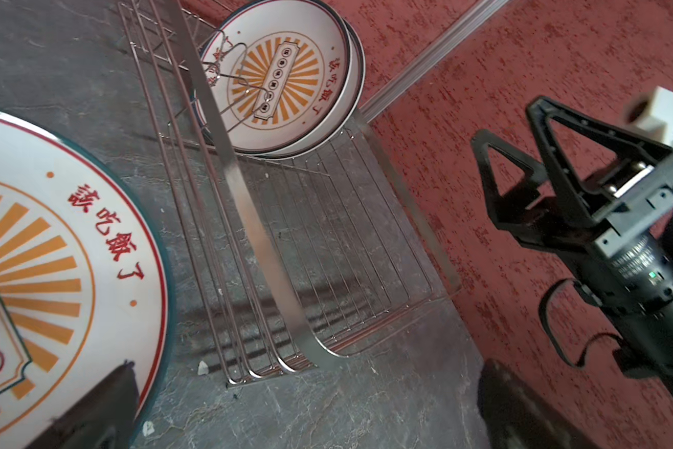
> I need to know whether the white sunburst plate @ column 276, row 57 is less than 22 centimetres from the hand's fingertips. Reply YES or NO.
NO
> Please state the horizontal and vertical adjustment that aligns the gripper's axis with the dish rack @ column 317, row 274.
1.5 centimetres right and 18.3 centimetres down
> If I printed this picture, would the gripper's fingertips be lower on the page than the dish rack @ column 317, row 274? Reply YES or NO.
YES
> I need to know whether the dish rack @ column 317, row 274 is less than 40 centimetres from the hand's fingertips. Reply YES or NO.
YES
